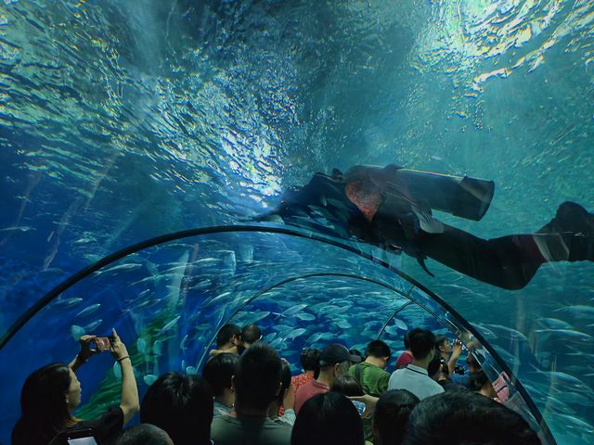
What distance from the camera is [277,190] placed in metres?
5.21

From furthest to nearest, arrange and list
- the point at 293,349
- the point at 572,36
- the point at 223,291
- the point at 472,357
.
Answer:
1. the point at 293,349
2. the point at 223,291
3. the point at 472,357
4. the point at 572,36

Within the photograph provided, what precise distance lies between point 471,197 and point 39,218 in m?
6.83

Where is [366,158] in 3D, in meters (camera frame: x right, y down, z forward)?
(0.87, -0.80, 4.26)

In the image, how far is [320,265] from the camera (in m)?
9.04

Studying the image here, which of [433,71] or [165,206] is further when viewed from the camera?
[165,206]

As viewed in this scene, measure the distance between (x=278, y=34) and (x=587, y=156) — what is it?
3216 mm

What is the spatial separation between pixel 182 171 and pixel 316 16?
3.37 meters

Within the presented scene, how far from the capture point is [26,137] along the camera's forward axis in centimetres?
507

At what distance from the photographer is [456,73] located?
328 cm

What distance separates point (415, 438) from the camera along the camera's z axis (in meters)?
1.12

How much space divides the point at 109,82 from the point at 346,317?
13.5 meters

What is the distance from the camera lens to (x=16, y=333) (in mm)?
5988

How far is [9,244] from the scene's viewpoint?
19.3ft

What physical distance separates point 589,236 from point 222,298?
8780 millimetres

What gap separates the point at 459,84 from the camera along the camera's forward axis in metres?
3.34

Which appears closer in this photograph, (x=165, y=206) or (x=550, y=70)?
(x=550, y=70)

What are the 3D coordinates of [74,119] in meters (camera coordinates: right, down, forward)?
(-3.05, -1.42, 4.63)

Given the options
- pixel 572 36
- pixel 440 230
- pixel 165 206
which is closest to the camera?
pixel 572 36

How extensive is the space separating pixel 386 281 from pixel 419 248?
390 cm

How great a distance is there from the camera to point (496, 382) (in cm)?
459

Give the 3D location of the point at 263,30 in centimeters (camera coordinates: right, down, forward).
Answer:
(-32, -184, 322)

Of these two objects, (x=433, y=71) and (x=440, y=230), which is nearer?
(x=433, y=71)
